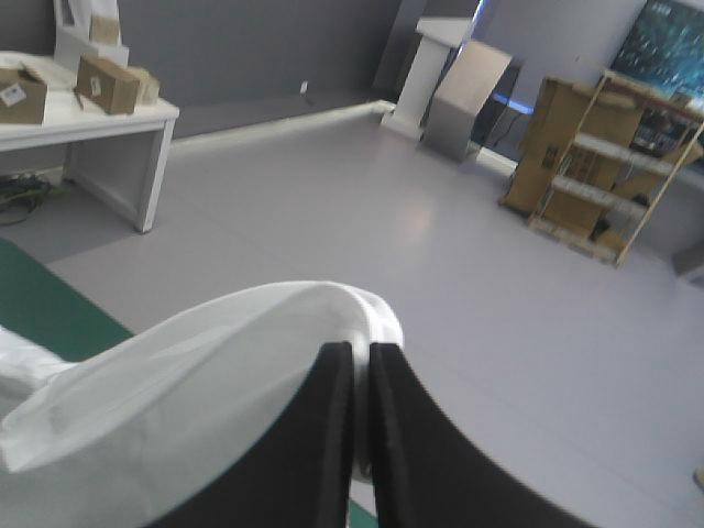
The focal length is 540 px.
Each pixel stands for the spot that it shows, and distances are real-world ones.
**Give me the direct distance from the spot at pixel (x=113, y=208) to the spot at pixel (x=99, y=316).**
6 feet.

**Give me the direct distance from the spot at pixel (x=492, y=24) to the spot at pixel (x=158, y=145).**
12 feet.

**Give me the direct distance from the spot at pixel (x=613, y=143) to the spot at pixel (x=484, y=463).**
13 feet.

